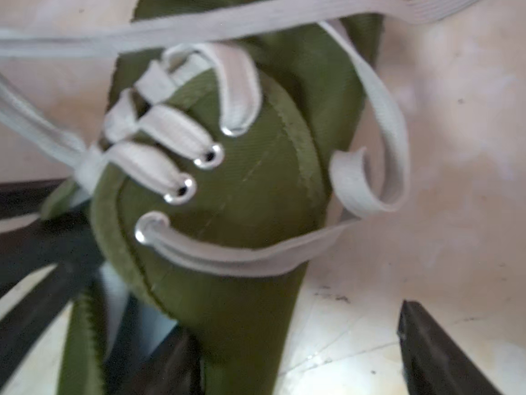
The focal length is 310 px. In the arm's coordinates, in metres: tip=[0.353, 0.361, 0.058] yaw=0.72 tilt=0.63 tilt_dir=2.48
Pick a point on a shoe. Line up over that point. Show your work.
Shoe: pixel (218, 163)
Going straight down, the gripper lands at: (316, 293)
Error right in the picture ≈ -0.023 m
Error up in the picture ≈ 0.048 m
Picture right, in the arm's axes = (cos(yaw), sin(yaw)) = (cos(0.72), sin(0.72)) = (0.752, 0.659)
Picture up, in the arm's axes = (-sin(yaw), cos(yaw)) = (-0.659, 0.752)
Move = error right × picture right + error up × picture up = -0.023 × (0.752, 0.659) + 0.048 × (-0.659, 0.752) = (-0.049, 0.021) m
Target = tip + move = (0.353, 0.361) + (-0.049, 0.021) = (0.304, 0.382) m
Distance to move = √((-0.049)² + 0.021²) = 0.053 m
Lined up before the move (within 0.02 m)? 0.053 ≥ 0.02, so no
